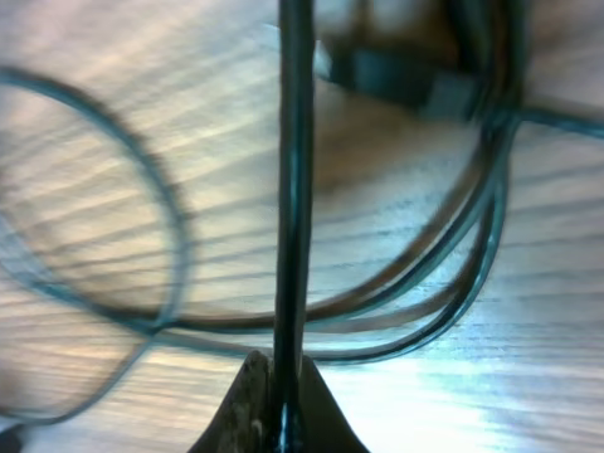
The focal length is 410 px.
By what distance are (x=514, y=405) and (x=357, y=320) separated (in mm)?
58

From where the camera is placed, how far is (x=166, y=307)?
15.0 centimetres

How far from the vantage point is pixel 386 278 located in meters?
0.117

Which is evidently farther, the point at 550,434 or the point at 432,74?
the point at 550,434

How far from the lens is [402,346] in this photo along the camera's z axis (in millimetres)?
130

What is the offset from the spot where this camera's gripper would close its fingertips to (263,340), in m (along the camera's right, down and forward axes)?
(-0.011, 0.006, 0.051)

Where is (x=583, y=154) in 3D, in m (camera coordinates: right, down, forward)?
(0.059, -0.015, 0.087)

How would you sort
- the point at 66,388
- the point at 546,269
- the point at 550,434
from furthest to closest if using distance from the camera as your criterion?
the point at 66,388, the point at 550,434, the point at 546,269

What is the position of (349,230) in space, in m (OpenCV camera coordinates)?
(0.013, 0.001, 0.111)

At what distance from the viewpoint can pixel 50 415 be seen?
23.3 centimetres

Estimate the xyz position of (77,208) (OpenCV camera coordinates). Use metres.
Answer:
(-0.075, -0.006, 0.133)

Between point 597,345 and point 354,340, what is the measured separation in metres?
0.066

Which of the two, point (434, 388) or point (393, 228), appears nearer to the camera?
point (393, 228)

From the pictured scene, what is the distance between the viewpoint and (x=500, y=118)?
0.086 metres

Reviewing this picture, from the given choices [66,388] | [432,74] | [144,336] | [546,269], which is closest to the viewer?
[432,74]

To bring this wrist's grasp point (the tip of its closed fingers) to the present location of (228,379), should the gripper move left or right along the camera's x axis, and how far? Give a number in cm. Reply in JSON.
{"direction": "left", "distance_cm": 2.7}

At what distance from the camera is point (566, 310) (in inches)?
4.25

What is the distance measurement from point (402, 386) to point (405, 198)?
0.240 ft

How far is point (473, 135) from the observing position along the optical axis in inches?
3.54

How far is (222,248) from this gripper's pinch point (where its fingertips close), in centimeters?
4.7

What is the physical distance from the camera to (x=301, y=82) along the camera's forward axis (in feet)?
0.302

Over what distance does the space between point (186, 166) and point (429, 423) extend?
0.400 ft

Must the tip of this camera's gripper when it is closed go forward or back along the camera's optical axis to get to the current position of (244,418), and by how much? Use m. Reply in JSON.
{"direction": "back", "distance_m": 0.031}

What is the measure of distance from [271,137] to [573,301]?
0.288ft

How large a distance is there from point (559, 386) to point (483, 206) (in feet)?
0.220

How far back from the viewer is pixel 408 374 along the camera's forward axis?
0.136m

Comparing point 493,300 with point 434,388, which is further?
point 434,388
